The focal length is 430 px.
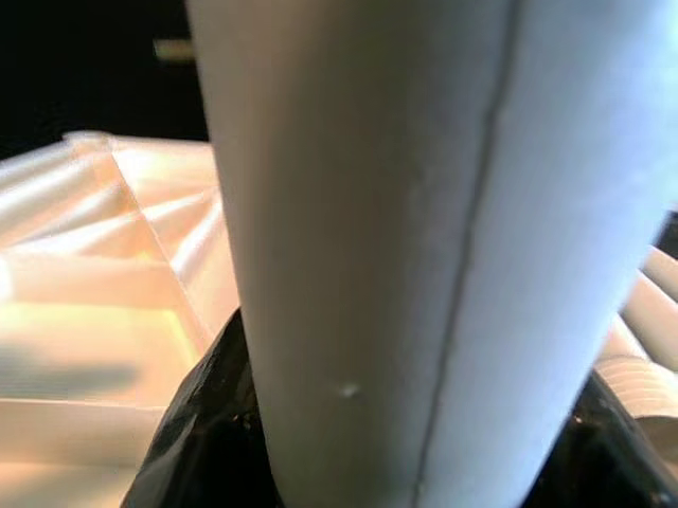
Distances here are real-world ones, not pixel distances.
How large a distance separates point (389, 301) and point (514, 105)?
0.081 ft

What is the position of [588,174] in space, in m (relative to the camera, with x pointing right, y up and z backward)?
(0.026, 0.008, -0.043)

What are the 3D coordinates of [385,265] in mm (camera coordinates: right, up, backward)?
(5, -2, -48)

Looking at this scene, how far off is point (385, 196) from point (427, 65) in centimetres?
1.3

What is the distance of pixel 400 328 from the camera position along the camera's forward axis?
5.1cm

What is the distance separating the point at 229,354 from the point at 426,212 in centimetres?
4.0

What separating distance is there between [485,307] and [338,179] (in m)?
0.023

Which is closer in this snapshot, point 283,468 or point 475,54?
point 475,54

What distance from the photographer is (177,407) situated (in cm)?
6.0

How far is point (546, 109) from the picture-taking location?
0.133ft

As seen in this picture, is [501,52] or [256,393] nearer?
[501,52]

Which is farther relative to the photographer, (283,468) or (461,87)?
(283,468)

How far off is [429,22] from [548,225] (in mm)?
24

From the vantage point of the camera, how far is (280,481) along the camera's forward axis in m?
0.063

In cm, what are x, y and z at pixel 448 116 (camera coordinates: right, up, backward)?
(1.1, 1.3, -4.1)

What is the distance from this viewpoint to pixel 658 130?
43 millimetres

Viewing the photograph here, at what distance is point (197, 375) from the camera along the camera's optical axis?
0.064m

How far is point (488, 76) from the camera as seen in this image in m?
0.040

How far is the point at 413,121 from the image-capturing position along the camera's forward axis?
4.2cm

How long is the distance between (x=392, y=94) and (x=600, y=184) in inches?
0.95

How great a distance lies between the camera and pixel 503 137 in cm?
4.2
